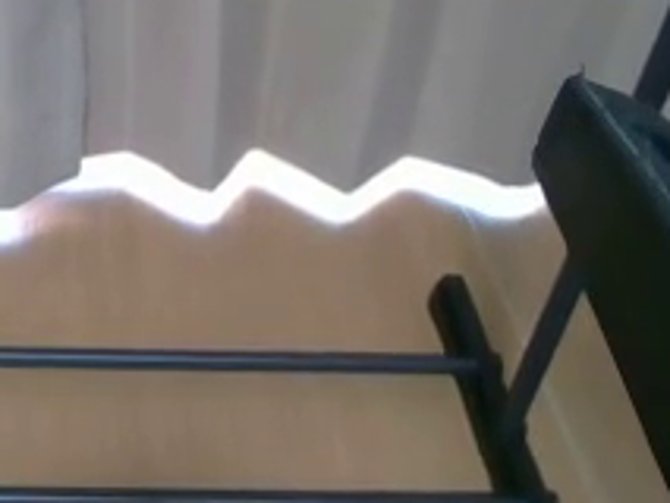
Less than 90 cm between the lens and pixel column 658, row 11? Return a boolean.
false
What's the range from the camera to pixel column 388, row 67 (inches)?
46.6 in
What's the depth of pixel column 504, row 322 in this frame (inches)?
47.6 in
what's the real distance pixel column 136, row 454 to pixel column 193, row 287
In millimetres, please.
236 mm
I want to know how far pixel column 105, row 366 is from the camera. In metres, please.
1.041 m
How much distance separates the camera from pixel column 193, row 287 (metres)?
1.159 m
